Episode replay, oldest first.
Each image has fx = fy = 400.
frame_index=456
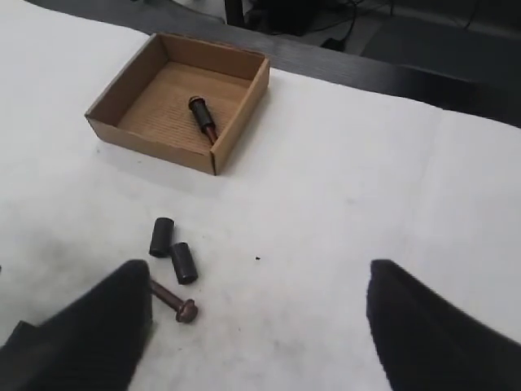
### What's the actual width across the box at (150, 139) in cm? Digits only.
16.1

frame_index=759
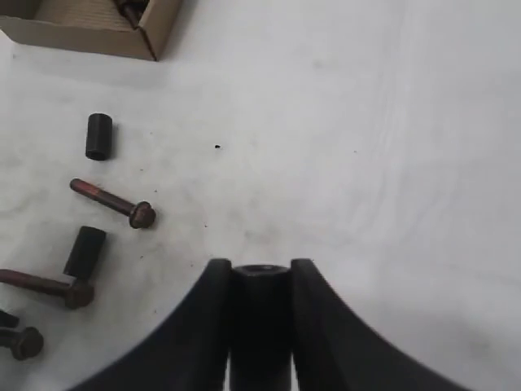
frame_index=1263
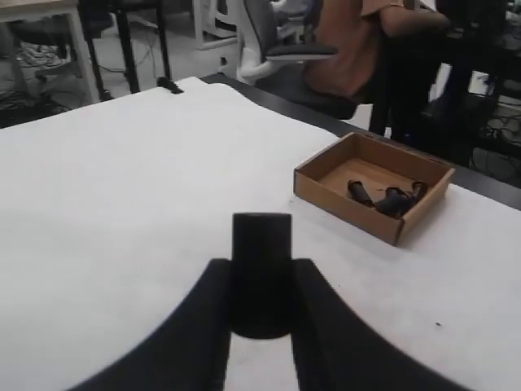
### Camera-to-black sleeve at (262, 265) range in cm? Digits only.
10.8

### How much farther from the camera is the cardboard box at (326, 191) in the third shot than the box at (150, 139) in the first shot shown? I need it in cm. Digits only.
8.9

